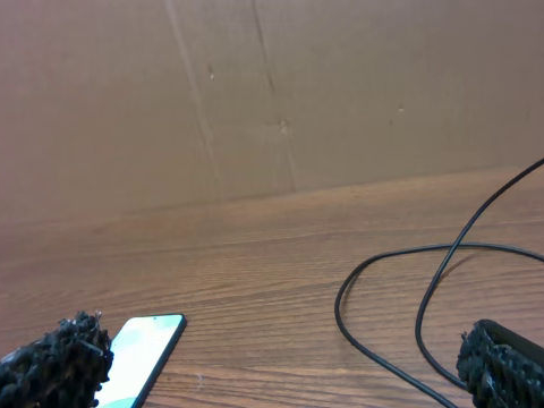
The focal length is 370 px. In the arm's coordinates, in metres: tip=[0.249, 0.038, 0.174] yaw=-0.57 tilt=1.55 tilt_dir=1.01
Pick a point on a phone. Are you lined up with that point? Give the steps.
Phone: at (145, 340)
Going straight down, the gripper lands: below the picture
Error right in the picture ≈ -0.198 m
Error up in the picture ≈ 0.208 m
Picture right, in the arm's axes = (cos(yaw), sin(yaw)) = (cos(-0.57), sin(-0.57)) = (0.842, -0.540)
Picture up, in the arm's axes = (-sin(yaw), cos(yaw)) = (0.540, 0.842)
Move = error right × picture right + error up × picture up = -0.198 × (0.842, -0.540) + 0.208 × (0.540, 0.842) = (-0.054, 0.282) m
Goal = tip + move = (0.249, 0.038) + (-0.054, 0.282) = (0.195, 0.320) m
Distance to move = √((-0.054)² + 0.282²) = 0.287 m
Lined up (within 0.02 m)? 0.287 ≥ 0.02, so no
